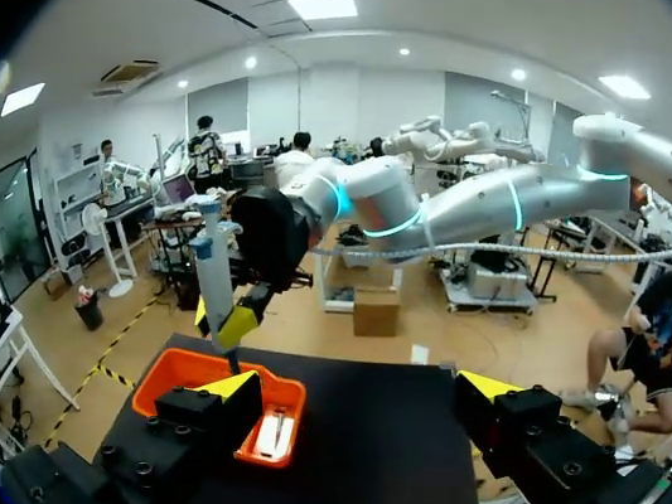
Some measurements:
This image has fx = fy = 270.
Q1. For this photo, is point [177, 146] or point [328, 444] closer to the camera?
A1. point [328, 444]

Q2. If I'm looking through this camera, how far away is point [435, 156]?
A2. 1.26 m

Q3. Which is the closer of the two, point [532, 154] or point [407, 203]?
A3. point [407, 203]

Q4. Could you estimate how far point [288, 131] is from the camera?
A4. 4.78 m

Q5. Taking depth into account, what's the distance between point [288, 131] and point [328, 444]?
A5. 5.25 m

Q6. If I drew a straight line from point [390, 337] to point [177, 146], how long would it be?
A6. 3.08 m

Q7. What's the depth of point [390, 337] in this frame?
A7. 1.62 m

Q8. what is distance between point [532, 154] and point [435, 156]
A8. 0.78 m

